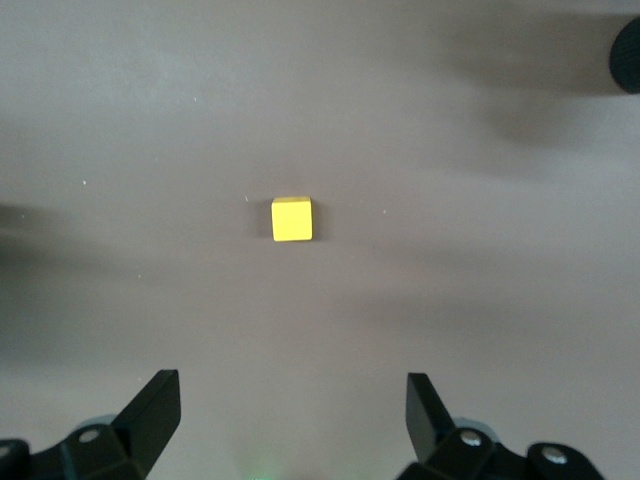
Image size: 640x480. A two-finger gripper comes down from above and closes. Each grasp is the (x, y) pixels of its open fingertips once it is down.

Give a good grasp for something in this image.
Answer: [[267, 218], [319, 214]]

